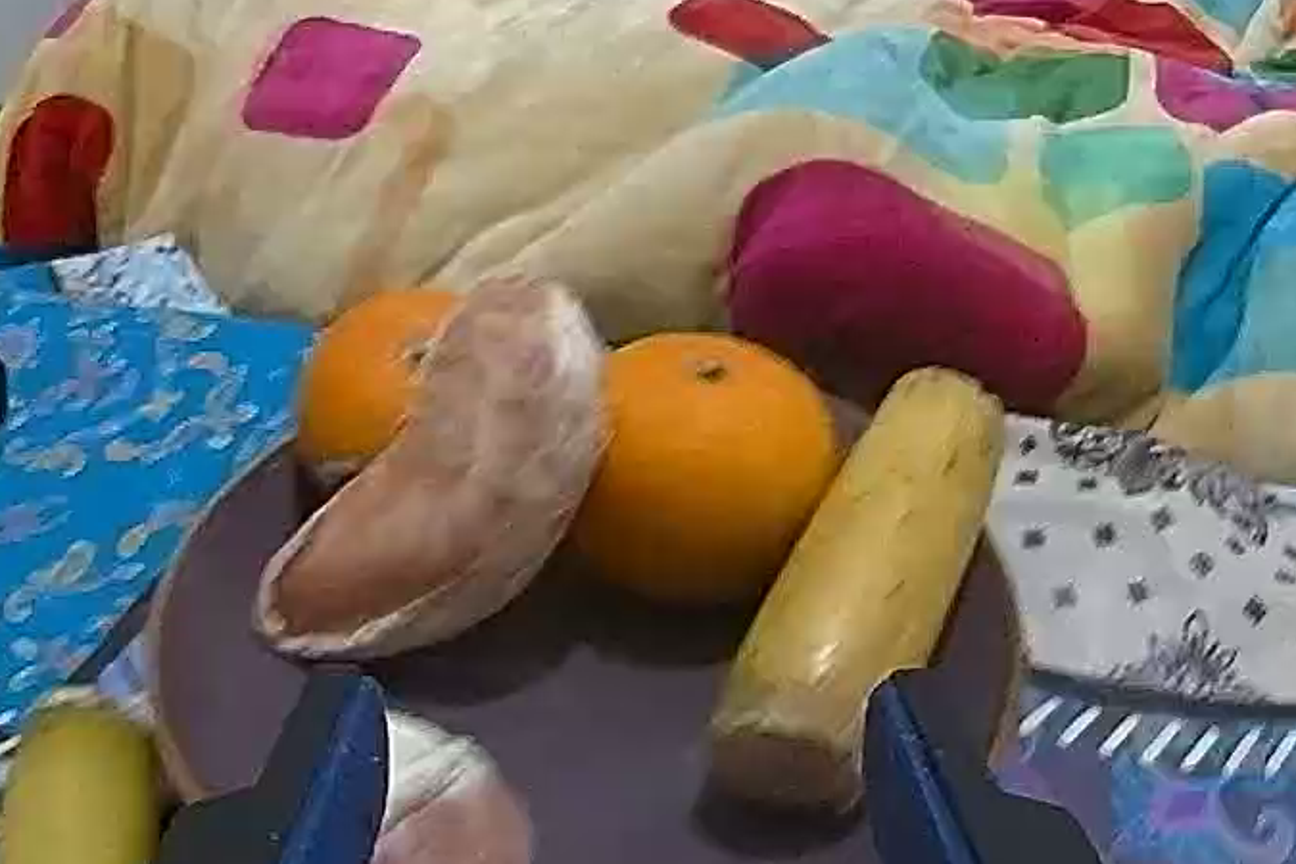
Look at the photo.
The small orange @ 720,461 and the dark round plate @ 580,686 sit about 2.4 inches from each other.
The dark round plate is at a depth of 10.4 inches.
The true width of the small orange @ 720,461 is 1.9 inches.
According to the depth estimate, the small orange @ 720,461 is 10.0 inches from the camera.
